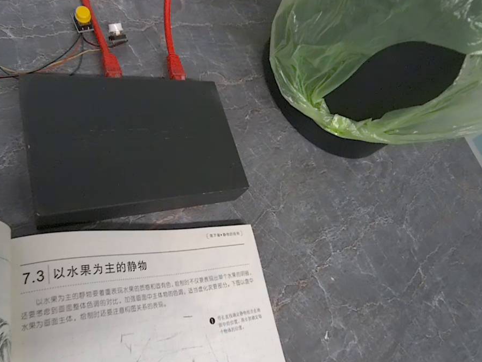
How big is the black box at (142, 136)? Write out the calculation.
Actual span ~ 15.9 cm
Opposite edges: (27, 152), (228, 126)
Apparent span = sqrt((228 - 27)**2 + (152 - 126)**2) = 203 px
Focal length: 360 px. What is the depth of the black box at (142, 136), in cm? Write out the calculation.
Distance = focal length * actual span / apparent span = 360 * 15.9 / 203 = 28.2 cm
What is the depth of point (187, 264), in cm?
26.1
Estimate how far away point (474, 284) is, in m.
0.403
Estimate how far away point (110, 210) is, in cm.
24.7
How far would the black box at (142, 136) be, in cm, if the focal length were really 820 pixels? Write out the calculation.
Distance = focal length * actual span / apparent span = 820 * 15.9 / 203 = 64.2 cm
